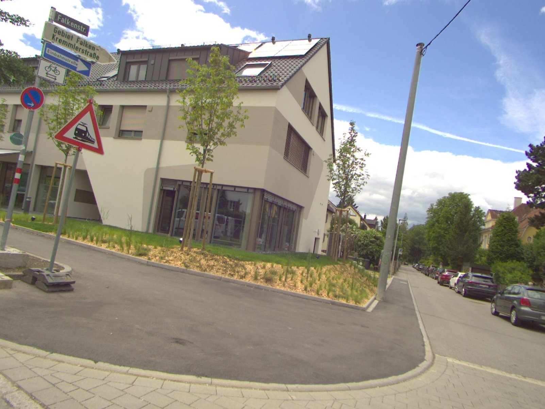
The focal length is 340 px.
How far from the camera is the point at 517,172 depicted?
33.7 m

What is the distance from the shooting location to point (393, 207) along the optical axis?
12.1m

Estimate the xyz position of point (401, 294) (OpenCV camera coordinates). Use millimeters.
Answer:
(5989, 4059, 15542)

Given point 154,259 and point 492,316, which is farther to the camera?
point 492,316

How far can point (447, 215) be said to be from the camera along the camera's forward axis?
6713 centimetres

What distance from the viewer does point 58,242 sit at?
10018 millimetres

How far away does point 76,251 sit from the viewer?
905cm

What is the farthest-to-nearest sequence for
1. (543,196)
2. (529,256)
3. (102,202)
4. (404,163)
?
(529,256) > (543,196) > (102,202) > (404,163)

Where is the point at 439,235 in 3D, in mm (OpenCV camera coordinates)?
(32655, 5851, 65569)

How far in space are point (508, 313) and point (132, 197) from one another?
17127 mm

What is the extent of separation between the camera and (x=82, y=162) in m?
18.5

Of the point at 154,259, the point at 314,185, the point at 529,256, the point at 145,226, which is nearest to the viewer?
the point at 154,259

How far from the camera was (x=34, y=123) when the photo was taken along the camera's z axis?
20.4 meters

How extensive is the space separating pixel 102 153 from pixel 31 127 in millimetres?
19221

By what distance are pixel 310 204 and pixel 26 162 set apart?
57.0ft

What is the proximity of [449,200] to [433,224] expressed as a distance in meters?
6.77

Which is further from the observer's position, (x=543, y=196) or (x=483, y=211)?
(x=483, y=211)

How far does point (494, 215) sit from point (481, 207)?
27.0 ft

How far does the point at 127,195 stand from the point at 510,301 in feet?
56.5

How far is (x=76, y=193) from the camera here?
19481 millimetres

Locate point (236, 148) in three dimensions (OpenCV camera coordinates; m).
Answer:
(-1.60, -2.39, 15.11)

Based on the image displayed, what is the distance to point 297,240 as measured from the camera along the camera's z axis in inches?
800

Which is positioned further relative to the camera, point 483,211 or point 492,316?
point 483,211
